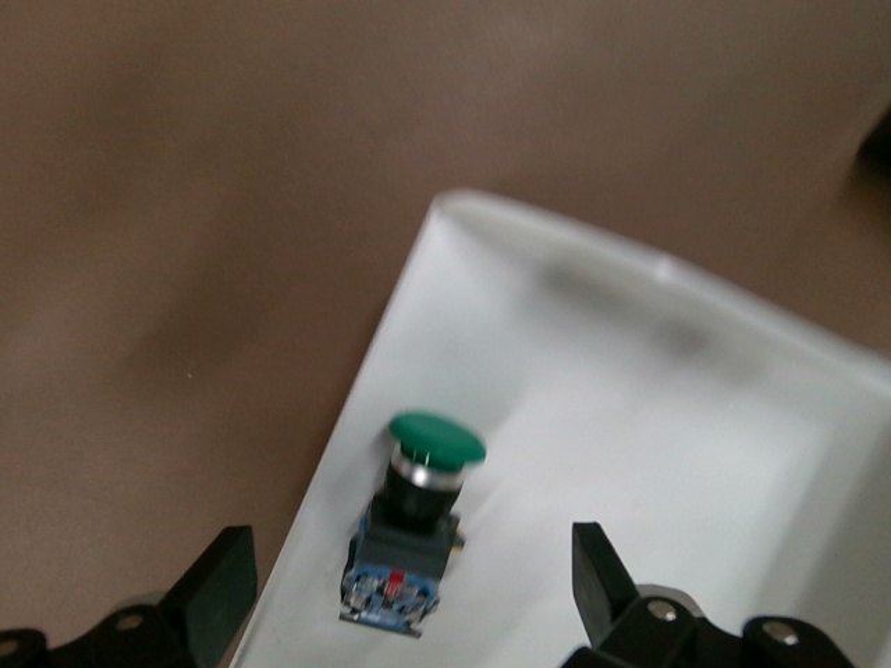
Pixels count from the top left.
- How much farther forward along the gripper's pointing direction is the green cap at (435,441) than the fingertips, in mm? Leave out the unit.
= 86
